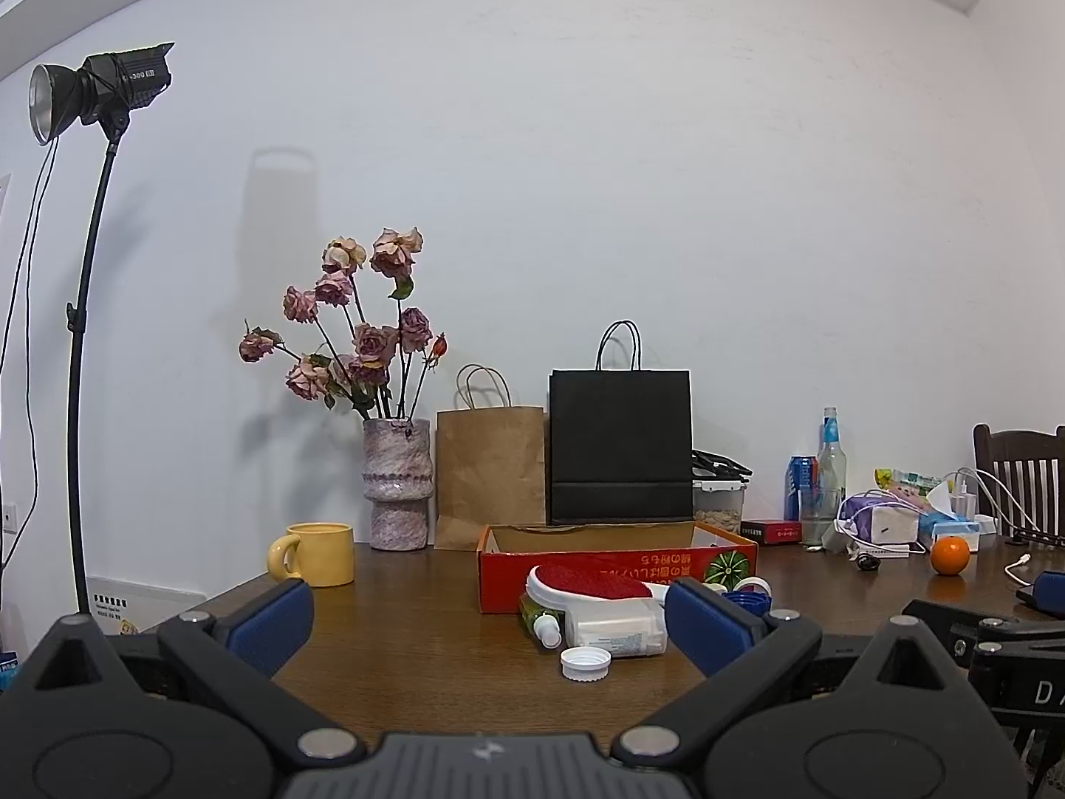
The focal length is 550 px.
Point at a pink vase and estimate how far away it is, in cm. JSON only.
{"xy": [396, 458], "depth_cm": 96.3}
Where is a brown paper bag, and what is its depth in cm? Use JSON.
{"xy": [491, 455], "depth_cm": 101.0}
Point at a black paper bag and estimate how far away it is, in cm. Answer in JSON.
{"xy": [618, 449], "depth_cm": 94.4}
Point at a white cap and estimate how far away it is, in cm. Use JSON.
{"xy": [544, 625], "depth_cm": 48.1}
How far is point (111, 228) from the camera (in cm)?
116.1
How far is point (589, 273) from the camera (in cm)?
105.7
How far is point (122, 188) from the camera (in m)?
1.160
